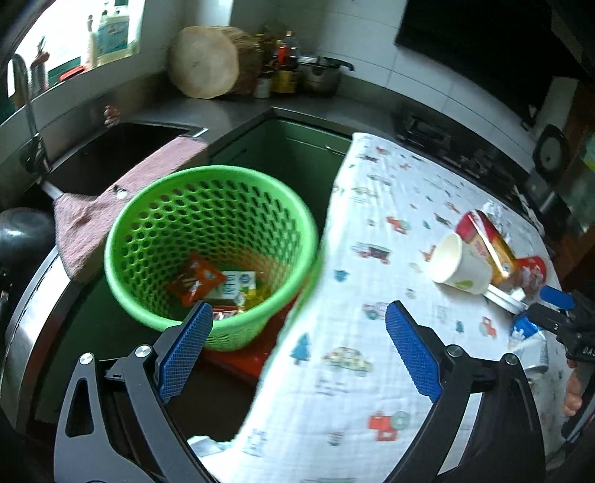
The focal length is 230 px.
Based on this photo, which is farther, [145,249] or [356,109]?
[356,109]

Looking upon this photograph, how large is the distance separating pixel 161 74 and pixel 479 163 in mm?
1478

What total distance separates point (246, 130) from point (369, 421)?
2.223 ft

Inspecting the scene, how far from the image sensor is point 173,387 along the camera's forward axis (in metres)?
0.061

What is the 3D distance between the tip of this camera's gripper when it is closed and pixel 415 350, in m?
0.072

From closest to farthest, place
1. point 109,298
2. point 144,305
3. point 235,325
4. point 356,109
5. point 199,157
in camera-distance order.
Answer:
point 235,325, point 144,305, point 109,298, point 199,157, point 356,109

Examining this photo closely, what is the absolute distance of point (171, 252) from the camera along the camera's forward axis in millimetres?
371

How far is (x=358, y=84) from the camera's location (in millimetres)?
954

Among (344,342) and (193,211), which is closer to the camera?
(344,342)

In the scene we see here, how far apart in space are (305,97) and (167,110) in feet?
1.822

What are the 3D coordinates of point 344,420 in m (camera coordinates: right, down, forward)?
(0.040, 0.161, 0.155)

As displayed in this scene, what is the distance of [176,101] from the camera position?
64.8 centimetres

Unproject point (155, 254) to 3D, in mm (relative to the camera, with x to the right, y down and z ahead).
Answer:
(-238, 24, 326)

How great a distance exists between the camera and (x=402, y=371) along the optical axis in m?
0.193

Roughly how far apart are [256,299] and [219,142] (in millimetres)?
361

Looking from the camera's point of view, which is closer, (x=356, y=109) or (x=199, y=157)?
(x=199, y=157)

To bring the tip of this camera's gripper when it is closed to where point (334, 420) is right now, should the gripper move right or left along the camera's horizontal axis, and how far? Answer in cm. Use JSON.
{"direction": "right", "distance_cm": 3.1}

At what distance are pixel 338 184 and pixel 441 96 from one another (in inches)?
39.02

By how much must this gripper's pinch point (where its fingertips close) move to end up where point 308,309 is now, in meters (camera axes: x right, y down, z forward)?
(0.009, 0.036, 0.097)

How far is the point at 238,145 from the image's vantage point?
0.590m

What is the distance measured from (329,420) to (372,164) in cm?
47.5

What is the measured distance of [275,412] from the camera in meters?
0.154

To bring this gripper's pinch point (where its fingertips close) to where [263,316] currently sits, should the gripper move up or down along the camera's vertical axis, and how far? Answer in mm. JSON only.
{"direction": "down", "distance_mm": 36}

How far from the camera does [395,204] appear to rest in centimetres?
38.3

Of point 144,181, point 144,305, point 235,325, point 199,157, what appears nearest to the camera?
point 235,325

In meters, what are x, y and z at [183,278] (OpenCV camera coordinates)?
(-0.210, 0.070, 0.376)

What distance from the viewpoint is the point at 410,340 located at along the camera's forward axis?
0.082 m
